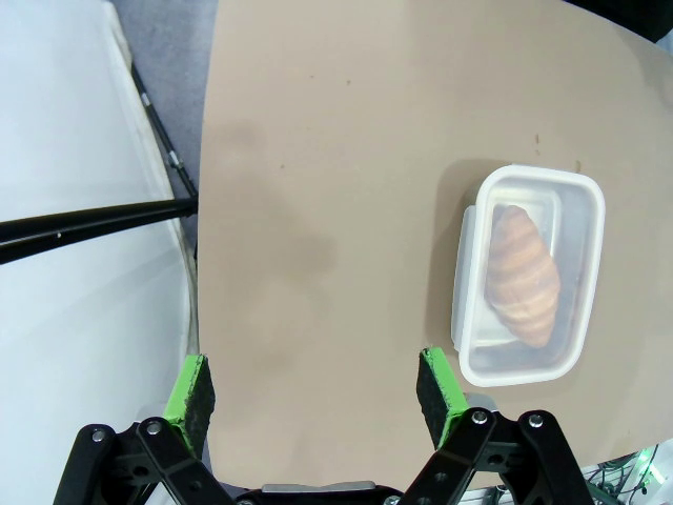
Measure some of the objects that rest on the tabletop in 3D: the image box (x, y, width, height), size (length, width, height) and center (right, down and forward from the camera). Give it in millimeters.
clear plastic container: [451, 165, 154, 222]; [207, 158, 41]; [192, 24, 339] mm

